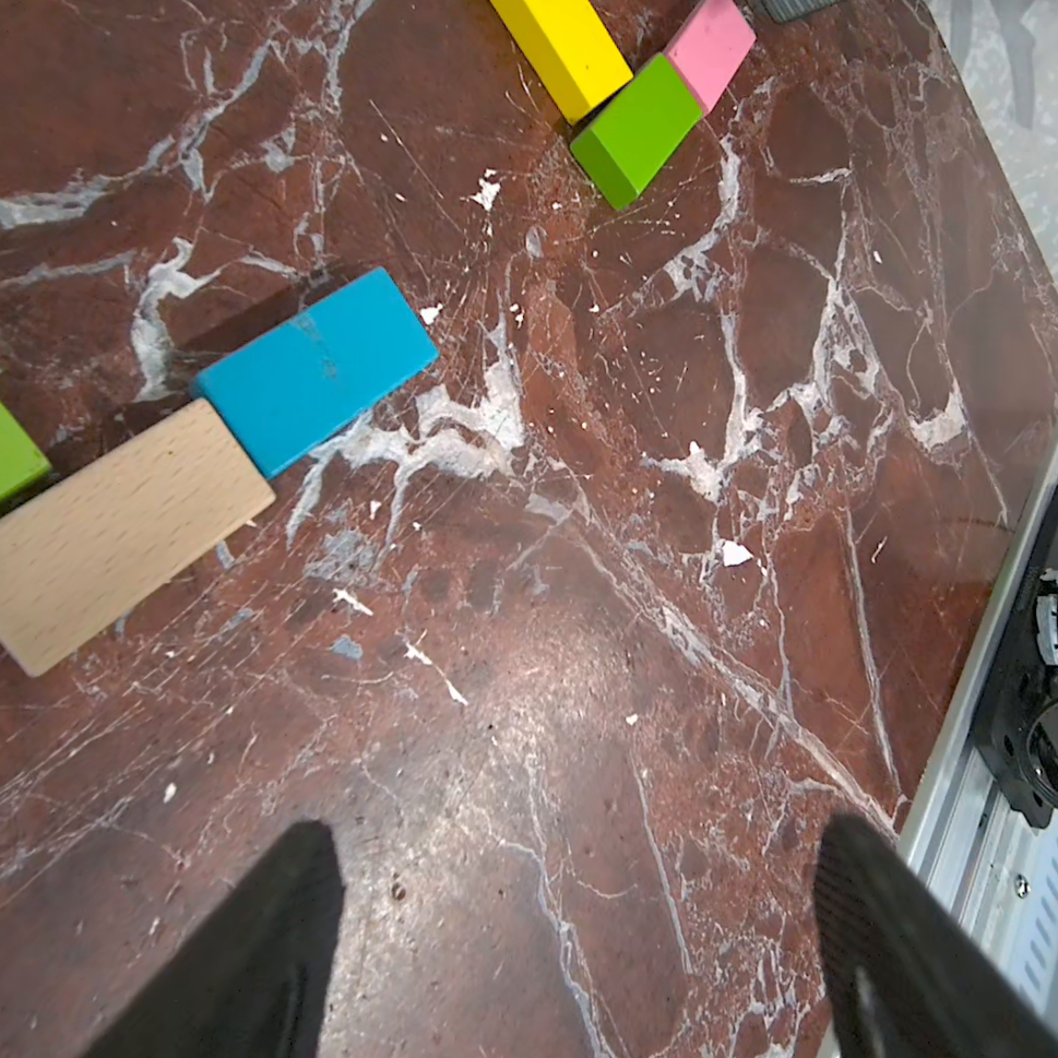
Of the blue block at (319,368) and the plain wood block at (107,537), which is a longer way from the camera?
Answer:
blue block
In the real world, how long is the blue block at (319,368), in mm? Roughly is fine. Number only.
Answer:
59
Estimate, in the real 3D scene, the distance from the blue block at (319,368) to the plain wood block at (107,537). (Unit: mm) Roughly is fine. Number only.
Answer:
61
